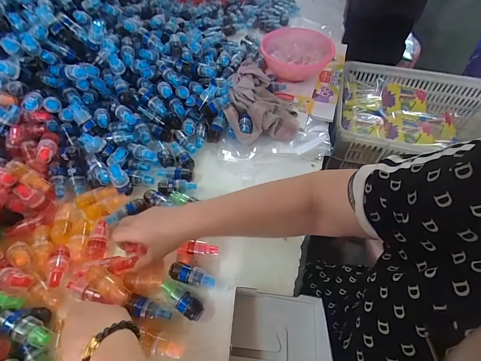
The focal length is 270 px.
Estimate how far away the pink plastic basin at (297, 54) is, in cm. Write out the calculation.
Edge pixels: (260, 52), (335, 52)
True span ≈ 22.9 cm
Apparent span = 335 - 260 = 75 px
Depth = focal length · true span / apparent span = 270 · 22.9 / 75 = 82.4 cm
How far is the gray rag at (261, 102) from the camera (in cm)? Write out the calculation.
Edge pixels: (237, 69), (292, 139)
True span ≈ 22.8 cm
Apparent span = √((292 - 237)² + (139 - 69)²) = 89 px
Depth = focal length · true span / apparent span = 270 · 22.8 / 89 = 69.2 cm
